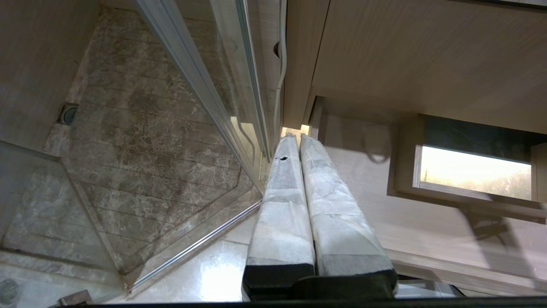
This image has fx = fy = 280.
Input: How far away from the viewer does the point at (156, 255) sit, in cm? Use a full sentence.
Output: The point at (156, 255) lies at roughly 94.6 centimeters from the camera.
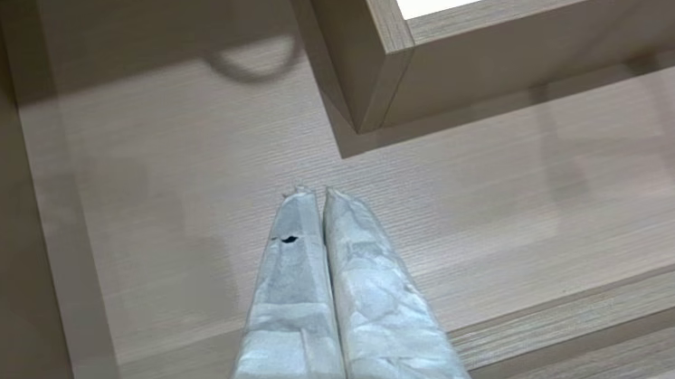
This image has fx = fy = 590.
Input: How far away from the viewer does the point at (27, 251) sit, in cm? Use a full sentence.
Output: The point at (27, 251) lies at roughly 36.1 centimeters from the camera.
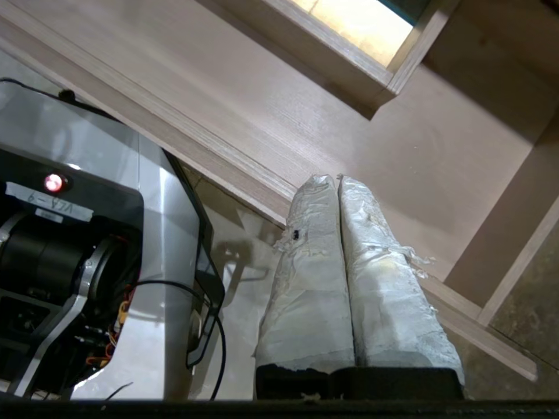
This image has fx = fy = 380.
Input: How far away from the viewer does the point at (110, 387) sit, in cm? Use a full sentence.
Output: The point at (110, 387) lies at roughly 58.2 centimeters from the camera.
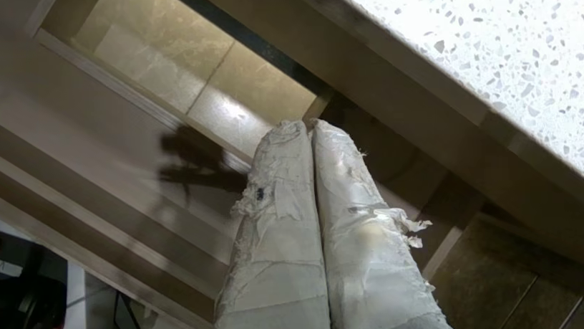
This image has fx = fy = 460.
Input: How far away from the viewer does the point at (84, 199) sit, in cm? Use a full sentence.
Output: The point at (84, 199) lies at roughly 64.8 centimeters from the camera.
